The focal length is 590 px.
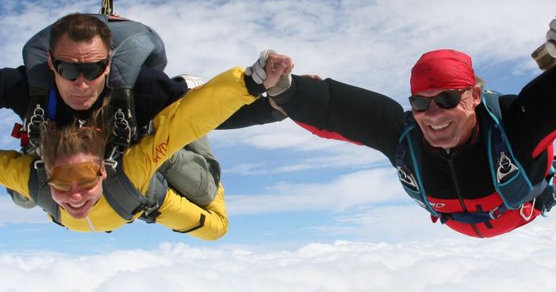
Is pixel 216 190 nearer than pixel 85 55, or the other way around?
pixel 85 55

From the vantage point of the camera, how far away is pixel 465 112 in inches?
174

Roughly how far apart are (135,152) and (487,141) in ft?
9.60

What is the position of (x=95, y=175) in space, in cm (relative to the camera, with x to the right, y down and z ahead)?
(-150, 23, 497)

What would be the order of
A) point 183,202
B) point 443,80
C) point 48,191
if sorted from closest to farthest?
point 443,80 < point 48,191 < point 183,202

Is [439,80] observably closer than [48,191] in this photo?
Yes

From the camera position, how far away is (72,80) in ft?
15.3

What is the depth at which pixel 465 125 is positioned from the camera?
4453 millimetres

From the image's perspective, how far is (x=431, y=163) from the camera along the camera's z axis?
15.8ft

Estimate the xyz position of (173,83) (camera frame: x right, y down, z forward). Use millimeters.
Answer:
(-924, -552, 5245)

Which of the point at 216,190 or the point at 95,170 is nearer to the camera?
the point at 95,170

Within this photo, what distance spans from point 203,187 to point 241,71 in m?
2.81

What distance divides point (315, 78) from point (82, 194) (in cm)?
217

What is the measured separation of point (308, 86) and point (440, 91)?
3.31ft

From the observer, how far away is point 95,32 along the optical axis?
4689mm

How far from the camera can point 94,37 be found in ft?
15.3

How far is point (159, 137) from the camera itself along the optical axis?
4871 mm

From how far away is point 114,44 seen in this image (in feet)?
16.9

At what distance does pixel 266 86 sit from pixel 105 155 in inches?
67.3

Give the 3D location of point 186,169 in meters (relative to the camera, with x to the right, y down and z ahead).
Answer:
(-1.01, 0.25, 6.63)

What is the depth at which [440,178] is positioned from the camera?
15.9ft

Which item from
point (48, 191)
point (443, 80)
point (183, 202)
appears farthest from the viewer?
point (183, 202)

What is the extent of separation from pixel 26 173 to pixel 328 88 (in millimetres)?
2828
